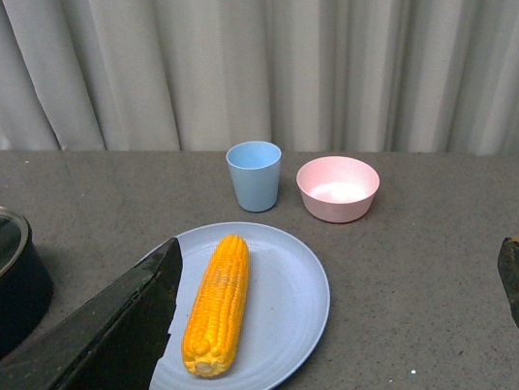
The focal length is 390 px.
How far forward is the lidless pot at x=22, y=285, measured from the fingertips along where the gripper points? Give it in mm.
188 mm
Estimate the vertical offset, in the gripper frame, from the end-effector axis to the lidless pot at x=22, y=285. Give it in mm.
down by 225 mm
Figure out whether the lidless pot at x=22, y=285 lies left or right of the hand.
left
